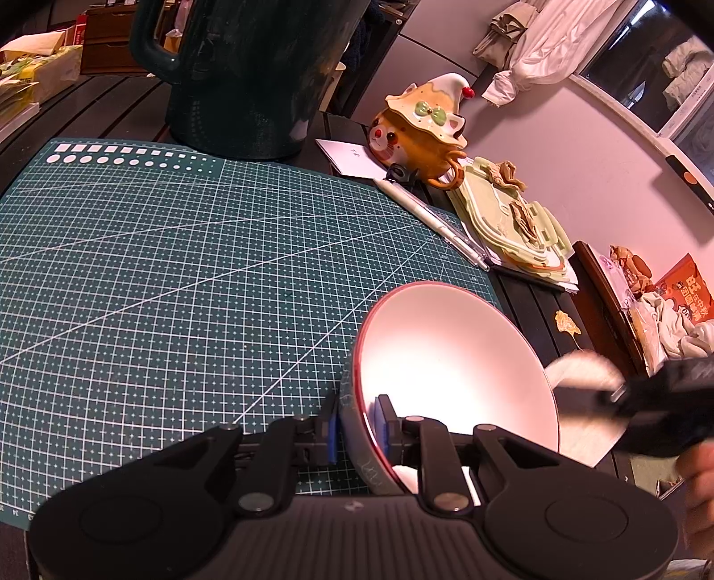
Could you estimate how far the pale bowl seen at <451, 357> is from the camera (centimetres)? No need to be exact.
about 17 cm

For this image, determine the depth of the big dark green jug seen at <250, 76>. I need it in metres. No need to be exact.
about 0.19 m

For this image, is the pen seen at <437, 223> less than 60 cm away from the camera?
yes

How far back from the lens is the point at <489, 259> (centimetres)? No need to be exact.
about 32 cm

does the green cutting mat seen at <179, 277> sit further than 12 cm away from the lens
yes

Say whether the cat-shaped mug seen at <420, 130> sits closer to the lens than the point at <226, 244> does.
no

